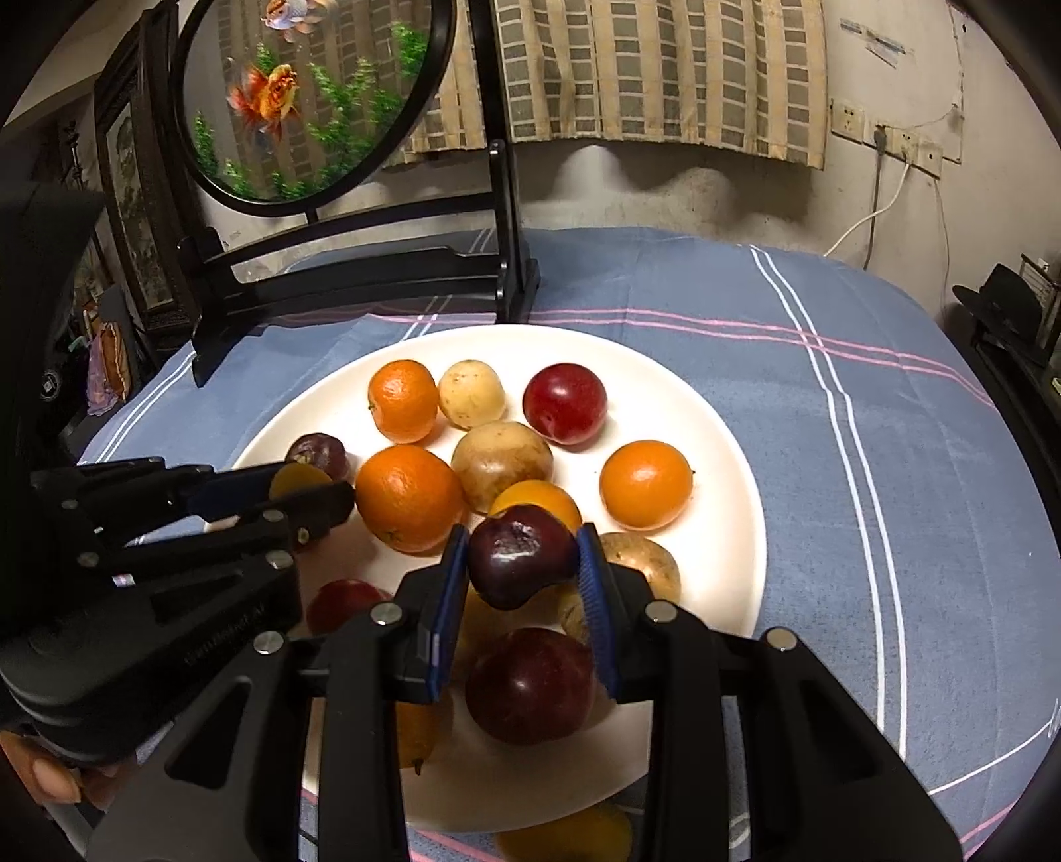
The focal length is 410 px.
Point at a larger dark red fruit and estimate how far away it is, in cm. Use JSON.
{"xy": [531, 683], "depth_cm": 9.5}
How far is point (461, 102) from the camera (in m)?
0.560
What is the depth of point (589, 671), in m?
0.102
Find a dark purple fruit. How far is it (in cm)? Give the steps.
Location: (521, 554)
Edges: (499, 514), (539, 591)
Span in pixels = √((539 - 499)² + (591 - 514)²) = 87 px
Real span ≈ 2.4 cm
Distance = focal length × real span / span in pixels = 410 × 2.4 / 87 = 11.3 cm
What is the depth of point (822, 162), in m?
0.468
